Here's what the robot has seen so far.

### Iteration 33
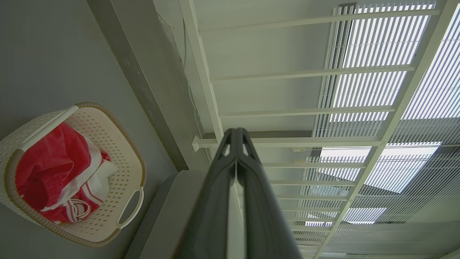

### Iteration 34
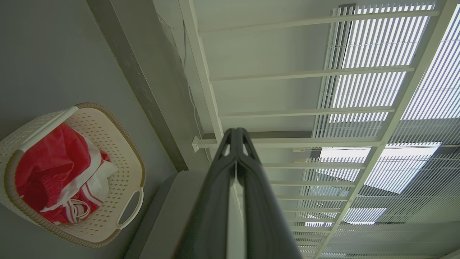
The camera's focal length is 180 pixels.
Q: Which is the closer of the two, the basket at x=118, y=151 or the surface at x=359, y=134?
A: The basket at x=118, y=151
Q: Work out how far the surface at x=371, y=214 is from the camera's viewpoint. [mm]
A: 1476 mm
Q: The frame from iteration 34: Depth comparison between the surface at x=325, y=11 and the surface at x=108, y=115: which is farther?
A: The surface at x=325, y=11
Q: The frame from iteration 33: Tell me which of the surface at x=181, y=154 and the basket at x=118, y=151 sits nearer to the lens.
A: The basket at x=118, y=151
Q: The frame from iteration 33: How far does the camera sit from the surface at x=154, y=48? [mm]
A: 694 mm
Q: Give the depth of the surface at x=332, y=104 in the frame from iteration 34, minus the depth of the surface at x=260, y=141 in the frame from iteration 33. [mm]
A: -167 mm
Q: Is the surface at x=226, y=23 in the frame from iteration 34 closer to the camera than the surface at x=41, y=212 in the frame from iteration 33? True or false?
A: False
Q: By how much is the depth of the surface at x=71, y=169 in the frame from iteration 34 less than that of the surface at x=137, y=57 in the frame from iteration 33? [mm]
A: 230 mm
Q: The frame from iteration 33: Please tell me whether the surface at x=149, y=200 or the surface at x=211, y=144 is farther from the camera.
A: The surface at x=211, y=144
